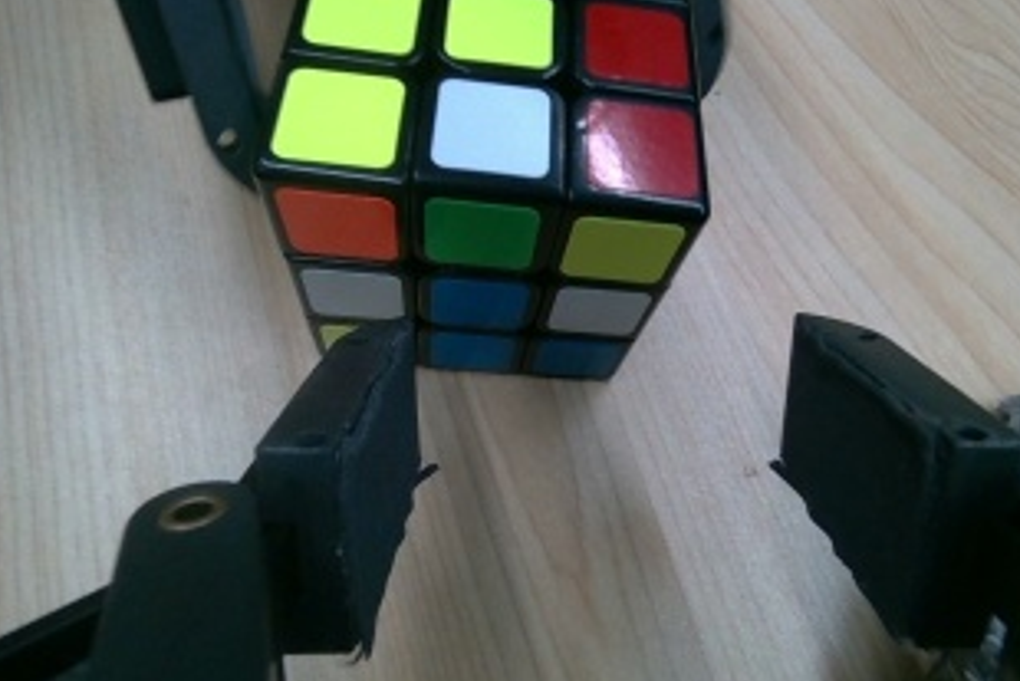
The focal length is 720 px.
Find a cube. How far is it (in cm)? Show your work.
Pixel: (482, 136)
Endpoints: (264, 149), (702, 149)
Span in the image = 702 - 264 = 438 px
Physical span ≈ 4.6 cm
Distance from the camera = focal length · physical span / span in the image = 720 · 4.6 / 438 = 7.6 cm
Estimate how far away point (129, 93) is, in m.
0.153
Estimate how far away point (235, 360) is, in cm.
13.0
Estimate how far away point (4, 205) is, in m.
0.137
